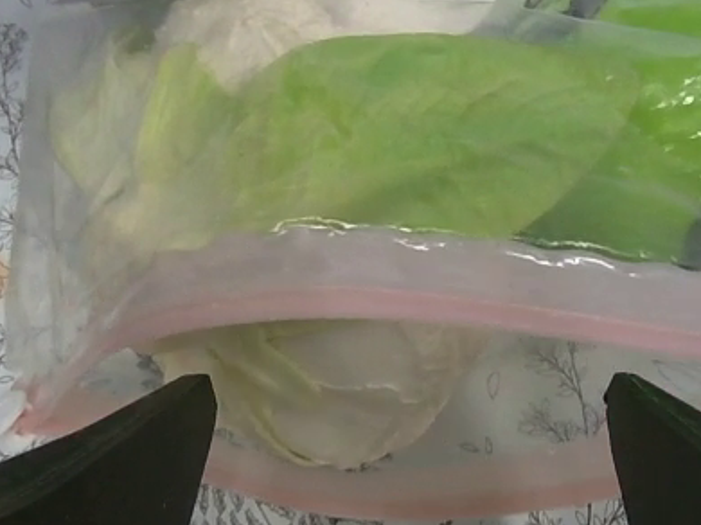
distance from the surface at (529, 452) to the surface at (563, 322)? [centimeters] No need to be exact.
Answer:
roughly 10 centimeters
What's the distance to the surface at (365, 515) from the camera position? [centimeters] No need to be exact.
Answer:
Looks like 20 centimeters.
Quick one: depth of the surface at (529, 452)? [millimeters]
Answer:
Roughly 197 millimeters from the viewpoint.
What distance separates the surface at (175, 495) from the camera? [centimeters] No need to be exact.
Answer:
Around 13 centimeters.
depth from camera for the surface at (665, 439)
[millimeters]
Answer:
About 109 millimeters from the camera.
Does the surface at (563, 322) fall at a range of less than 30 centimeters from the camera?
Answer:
yep
